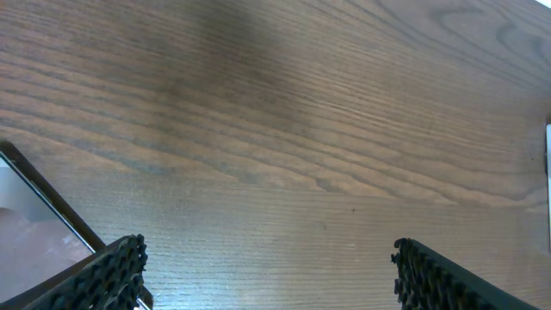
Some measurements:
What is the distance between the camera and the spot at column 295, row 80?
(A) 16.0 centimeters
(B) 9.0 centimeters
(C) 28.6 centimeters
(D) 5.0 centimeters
(C)
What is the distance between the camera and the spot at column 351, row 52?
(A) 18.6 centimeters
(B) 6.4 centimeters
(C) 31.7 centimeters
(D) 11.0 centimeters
(C)
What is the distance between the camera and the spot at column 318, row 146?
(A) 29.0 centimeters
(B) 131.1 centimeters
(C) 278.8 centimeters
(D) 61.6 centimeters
(A)
